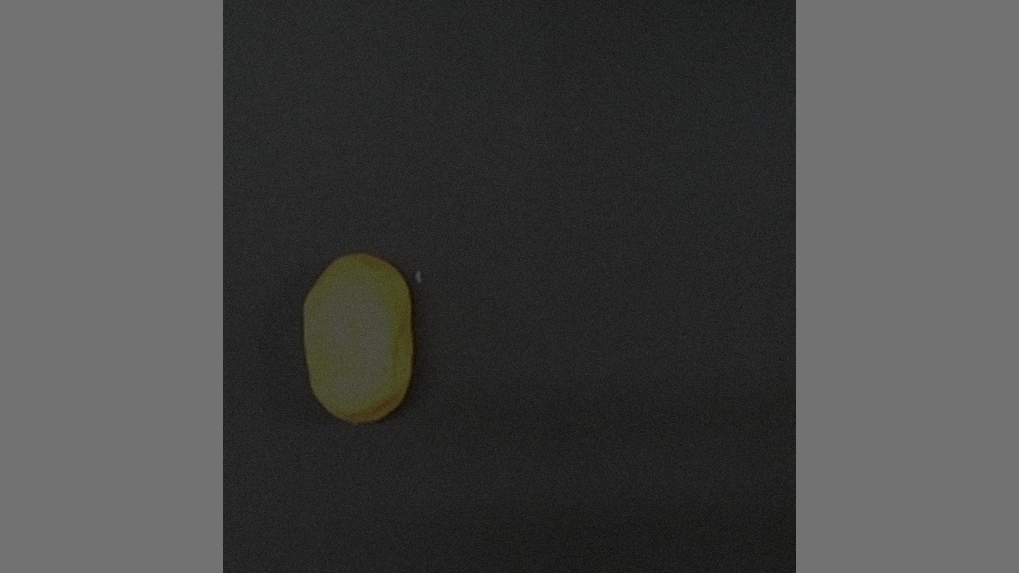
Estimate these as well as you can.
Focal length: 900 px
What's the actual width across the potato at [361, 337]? Maybe 62 millimeters.
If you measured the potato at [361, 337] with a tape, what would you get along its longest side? close to 93 millimeters
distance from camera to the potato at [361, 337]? It's roughly 479 millimeters from the lens.
